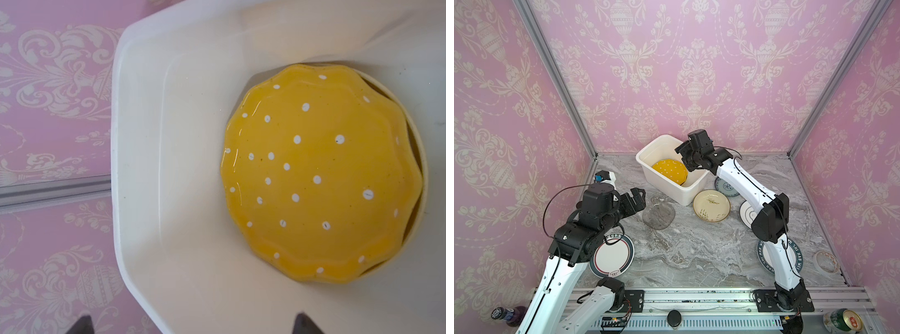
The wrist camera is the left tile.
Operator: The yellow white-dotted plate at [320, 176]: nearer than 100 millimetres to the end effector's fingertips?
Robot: No.
